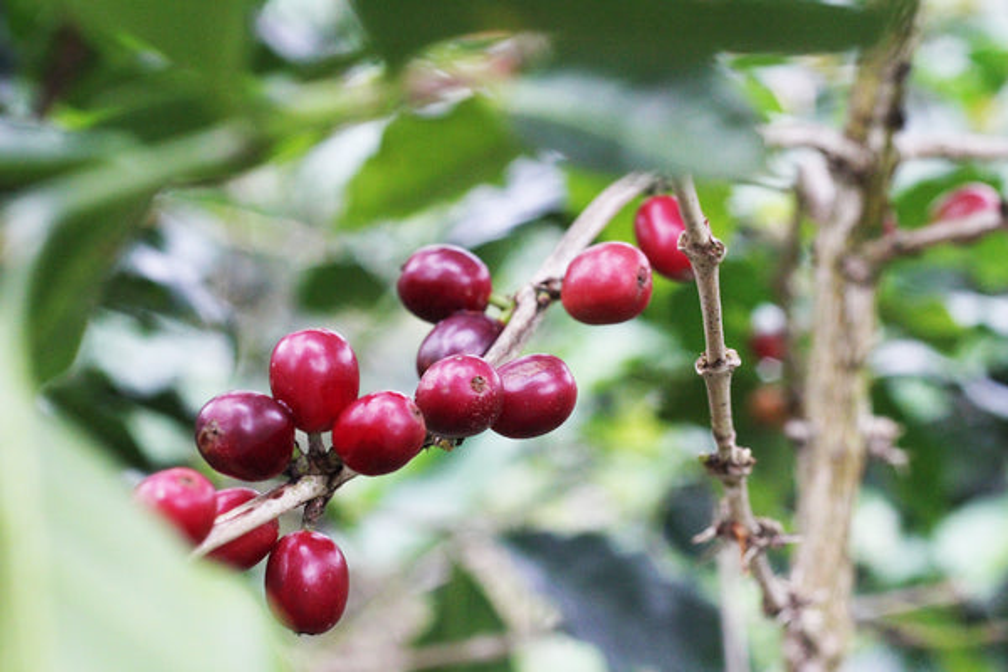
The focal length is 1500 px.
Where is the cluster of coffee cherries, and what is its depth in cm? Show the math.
Position in the image: (397, 414)
Opposite edges: (185, 535), (679, 222)
Size in the image = sqrt((679 - 185)**2 + (535 - 222)**2) = 585 px
Real size ~ 8.7 cm
Distance from the camera = focal length * real size / size in the image = 1500 * 8.7 / 585 = 22.3 cm
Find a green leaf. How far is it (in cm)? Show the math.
Position in the image: (99, 229)
Opposite edges: (26, 326), (214, 128)
Size in the image = sqrt((214 - 26)**2 + (326 - 128)**2) = 273 px
Real size ~ 3.7 cm
Distance from the camera = focal length * real size / size in the image = 1500 * 3.7 / 273 = 20.3 cm
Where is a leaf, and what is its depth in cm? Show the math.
Position in the image: (640, 123)
Opposite edges: (506, 103), (758, 136)
Size in the image = sqrt((758 - 506)**2 + (136 - 103)**2) = 254 px
Real size ~ 3.2 cm
Distance from the camera = focal length * real size / size in the image = 1500 * 3.2 / 254 = 18.9 cm
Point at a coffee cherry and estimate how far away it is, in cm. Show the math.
Position in the image: (306, 582)
Opposite edges: (301, 530), (311, 634)
Size in the image = sqrt((311 - 301)**2 + (634 - 530)**2) = 104 px
Real size ~ 1.5 cm
Distance from the camera = focal length * real size / size in the image = 1500 * 1.5 / 104 = 21.6 cm
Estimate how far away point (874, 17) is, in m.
0.172
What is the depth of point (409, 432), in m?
0.217
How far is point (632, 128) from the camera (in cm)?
18.9
